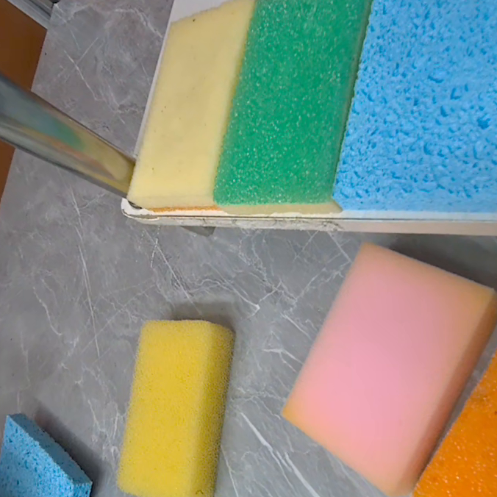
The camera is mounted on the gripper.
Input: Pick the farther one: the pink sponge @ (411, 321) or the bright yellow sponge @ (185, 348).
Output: bright yellow sponge
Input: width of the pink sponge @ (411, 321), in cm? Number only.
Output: 7.3
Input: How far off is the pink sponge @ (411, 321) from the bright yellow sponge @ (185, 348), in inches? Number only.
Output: 6.0
